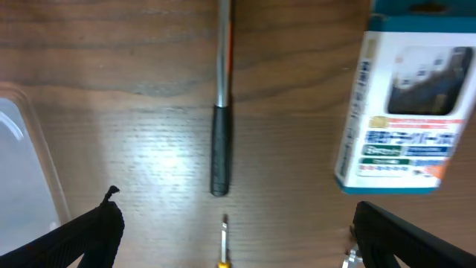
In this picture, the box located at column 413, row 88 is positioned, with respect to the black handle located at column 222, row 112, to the right.
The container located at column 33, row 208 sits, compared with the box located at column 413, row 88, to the left in the photo.
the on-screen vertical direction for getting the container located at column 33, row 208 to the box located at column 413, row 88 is up
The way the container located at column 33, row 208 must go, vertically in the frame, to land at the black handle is up.
